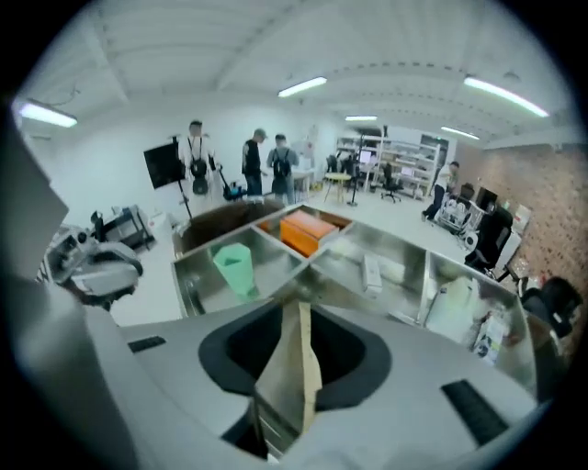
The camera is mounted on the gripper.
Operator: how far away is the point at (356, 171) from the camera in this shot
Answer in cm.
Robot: 371.1 cm
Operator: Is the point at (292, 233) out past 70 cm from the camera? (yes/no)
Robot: no
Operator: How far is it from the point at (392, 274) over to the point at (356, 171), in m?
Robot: 4.216 m
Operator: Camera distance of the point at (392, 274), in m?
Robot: 0.300 m
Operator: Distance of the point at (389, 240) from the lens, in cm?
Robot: 33.5 cm
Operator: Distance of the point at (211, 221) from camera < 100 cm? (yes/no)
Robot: yes
